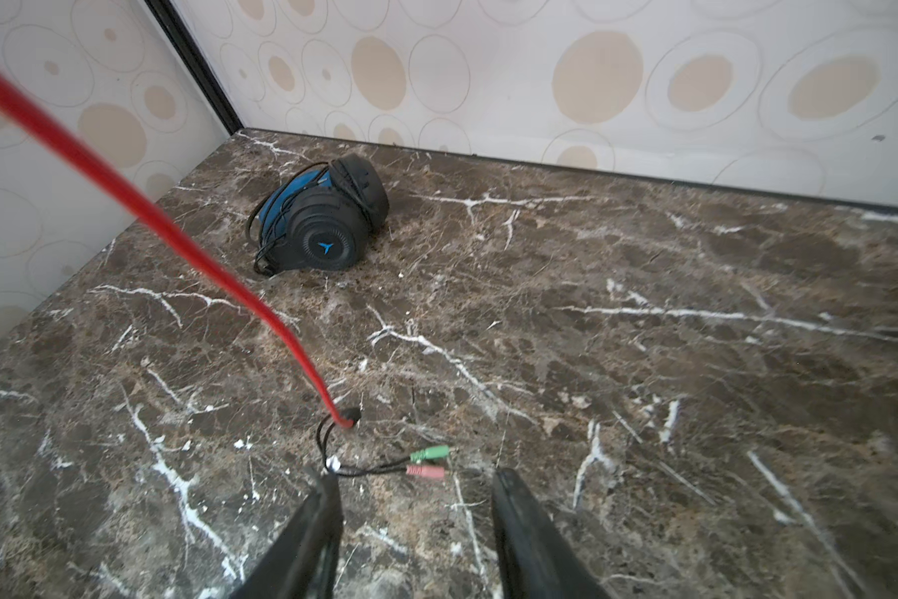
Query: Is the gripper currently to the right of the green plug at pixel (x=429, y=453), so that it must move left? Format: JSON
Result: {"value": false}
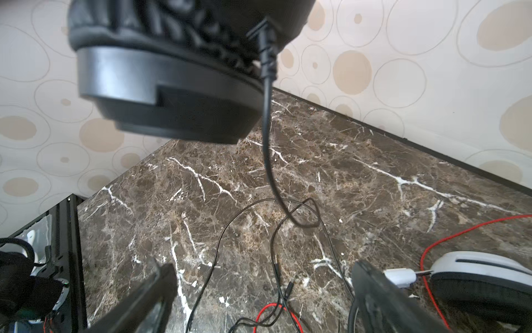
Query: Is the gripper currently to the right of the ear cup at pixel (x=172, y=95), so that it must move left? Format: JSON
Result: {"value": true}
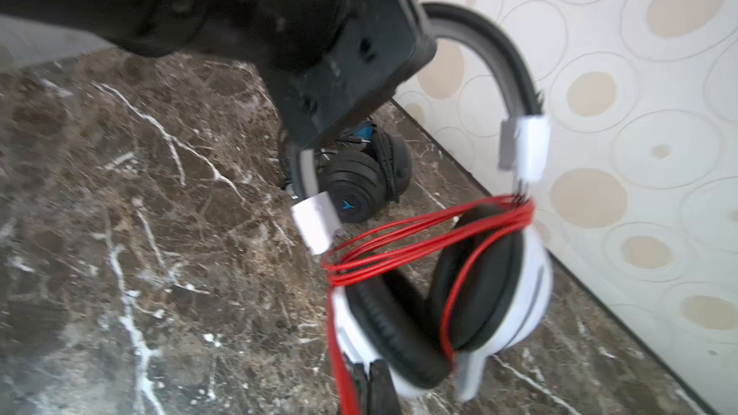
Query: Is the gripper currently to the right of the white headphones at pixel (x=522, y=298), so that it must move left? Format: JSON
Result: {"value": false}
